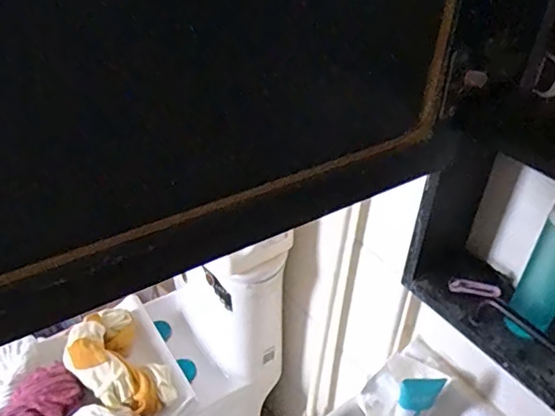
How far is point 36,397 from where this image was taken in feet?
3.43

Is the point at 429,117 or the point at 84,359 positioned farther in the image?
the point at 84,359

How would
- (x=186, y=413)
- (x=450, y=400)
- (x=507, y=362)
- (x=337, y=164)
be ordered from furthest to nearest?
(x=186, y=413) > (x=450, y=400) > (x=507, y=362) > (x=337, y=164)

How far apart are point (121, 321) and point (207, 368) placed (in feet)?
0.77

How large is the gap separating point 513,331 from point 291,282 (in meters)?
0.64

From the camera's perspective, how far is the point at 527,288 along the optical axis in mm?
543

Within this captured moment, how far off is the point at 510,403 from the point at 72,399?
0.85 metres

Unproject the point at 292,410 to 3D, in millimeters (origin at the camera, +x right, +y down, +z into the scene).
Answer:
(37, 502, 1270)

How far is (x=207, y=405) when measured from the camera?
3.879ft

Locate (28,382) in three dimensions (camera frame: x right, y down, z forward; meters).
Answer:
(-0.511, 0.358, 1.066)

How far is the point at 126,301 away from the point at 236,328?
28.7 centimetres

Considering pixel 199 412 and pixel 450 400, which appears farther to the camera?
pixel 199 412

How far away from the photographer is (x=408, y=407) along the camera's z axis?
70.6 centimetres

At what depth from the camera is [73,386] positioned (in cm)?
109.5

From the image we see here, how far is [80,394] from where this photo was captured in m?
1.09

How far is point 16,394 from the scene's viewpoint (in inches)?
41.41

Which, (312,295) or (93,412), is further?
(312,295)

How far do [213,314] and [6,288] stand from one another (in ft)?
3.39

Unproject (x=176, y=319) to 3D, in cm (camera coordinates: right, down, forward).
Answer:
(-26.2, 29.1, 134.1)

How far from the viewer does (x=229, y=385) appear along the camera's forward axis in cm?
120.3

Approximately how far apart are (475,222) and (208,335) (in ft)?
2.77

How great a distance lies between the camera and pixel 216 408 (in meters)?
1.20

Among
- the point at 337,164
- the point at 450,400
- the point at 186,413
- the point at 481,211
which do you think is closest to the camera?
the point at 337,164
